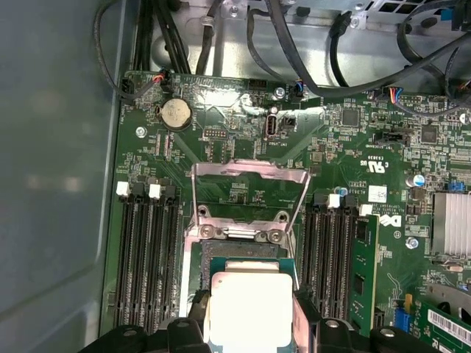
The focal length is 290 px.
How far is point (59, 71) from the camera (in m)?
0.13
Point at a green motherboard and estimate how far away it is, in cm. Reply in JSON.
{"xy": [360, 148], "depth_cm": 20.7}
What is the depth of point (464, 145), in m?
0.21
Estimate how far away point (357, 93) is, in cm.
20.1
